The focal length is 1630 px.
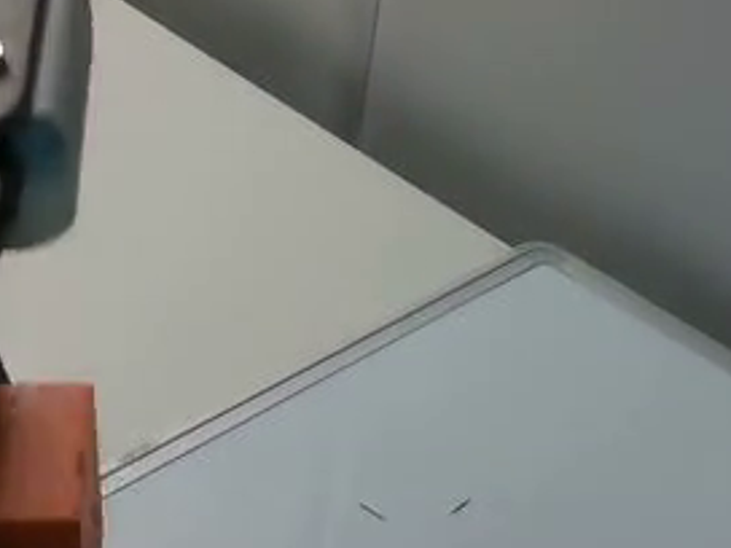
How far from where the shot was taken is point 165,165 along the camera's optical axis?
959 mm

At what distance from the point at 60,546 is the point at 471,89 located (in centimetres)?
65.3

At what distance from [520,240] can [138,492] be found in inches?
14.26

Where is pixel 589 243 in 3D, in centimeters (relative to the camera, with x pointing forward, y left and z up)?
(95.9, -13.1, 1.8)

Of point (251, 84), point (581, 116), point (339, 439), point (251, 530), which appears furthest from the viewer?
point (251, 84)

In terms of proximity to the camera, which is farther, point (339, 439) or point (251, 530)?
point (339, 439)

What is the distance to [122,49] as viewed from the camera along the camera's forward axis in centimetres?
106.7

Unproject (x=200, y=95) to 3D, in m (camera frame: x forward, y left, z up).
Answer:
(1.034, 0.103, 0.112)

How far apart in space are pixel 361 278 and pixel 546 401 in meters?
0.139

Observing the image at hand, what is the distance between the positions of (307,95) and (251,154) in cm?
13.3

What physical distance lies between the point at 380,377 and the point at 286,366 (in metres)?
0.048

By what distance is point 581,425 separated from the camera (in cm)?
79.9

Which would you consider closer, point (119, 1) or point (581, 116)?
point (581, 116)

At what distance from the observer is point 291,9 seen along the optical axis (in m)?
1.085

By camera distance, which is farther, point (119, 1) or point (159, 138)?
point (119, 1)

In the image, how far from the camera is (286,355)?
0.826 metres

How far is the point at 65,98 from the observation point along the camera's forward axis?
32.9 cm

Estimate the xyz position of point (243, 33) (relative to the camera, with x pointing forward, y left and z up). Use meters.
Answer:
(1.130, 0.083, 0.164)

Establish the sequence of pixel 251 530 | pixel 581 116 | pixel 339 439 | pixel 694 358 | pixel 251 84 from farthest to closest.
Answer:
pixel 251 84
pixel 581 116
pixel 694 358
pixel 339 439
pixel 251 530

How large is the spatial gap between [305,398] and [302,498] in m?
0.071

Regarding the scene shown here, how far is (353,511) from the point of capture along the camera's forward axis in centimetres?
72.5

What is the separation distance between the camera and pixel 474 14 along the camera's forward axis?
96.8 centimetres

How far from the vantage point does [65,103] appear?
32.8cm
